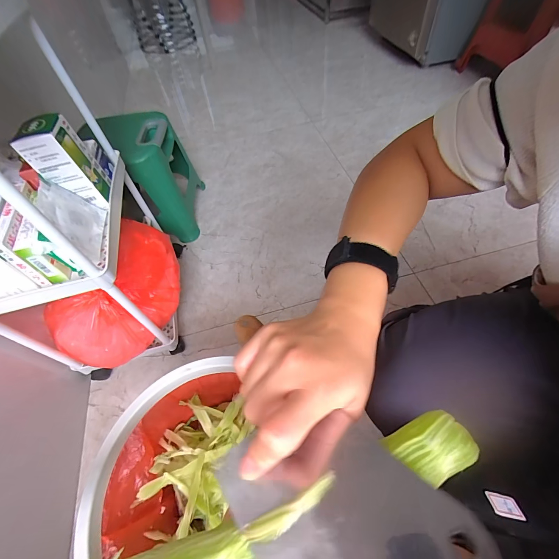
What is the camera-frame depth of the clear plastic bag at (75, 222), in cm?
44.8
